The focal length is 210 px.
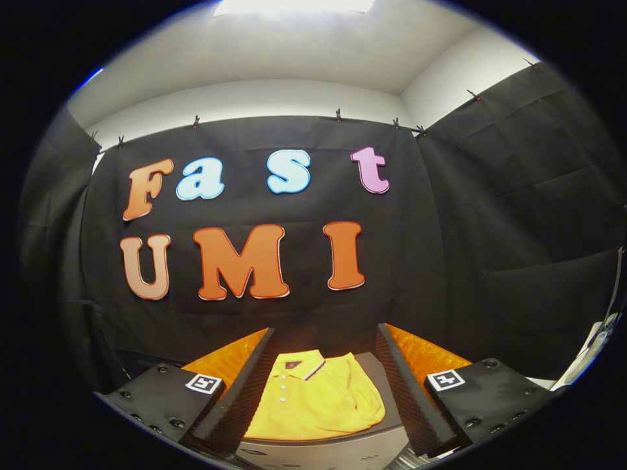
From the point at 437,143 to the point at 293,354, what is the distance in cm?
139.8

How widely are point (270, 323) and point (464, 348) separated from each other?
3.090 ft

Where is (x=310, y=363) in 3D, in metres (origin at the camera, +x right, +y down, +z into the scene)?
(-0.012, 0.323, 0.390)

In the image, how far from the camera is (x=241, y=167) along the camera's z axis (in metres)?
0.956

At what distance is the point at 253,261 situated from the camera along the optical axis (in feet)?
2.747

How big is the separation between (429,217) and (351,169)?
50.9 centimetres

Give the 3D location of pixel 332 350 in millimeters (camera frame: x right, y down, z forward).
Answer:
(77, 585, 818)

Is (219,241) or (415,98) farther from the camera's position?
(415,98)

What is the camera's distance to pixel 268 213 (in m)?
0.904

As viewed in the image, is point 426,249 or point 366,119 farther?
point 366,119

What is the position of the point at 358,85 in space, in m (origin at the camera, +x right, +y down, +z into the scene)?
(0.563, -2.393, 2.223)

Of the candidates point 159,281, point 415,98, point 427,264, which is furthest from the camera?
point 415,98

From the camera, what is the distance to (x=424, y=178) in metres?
1.097

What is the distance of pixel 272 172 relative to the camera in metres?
0.974

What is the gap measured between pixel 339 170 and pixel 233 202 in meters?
0.548

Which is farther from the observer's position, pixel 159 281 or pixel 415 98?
pixel 415 98

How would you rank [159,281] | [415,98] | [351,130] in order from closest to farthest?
1. [159,281]
2. [351,130]
3. [415,98]

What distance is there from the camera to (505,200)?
610mm

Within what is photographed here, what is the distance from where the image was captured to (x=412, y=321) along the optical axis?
884mm

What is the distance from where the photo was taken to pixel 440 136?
1002mm

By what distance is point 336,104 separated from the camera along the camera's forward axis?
1.981m

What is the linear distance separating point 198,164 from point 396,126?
129.1 cm

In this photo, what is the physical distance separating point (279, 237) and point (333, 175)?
442 millimetres
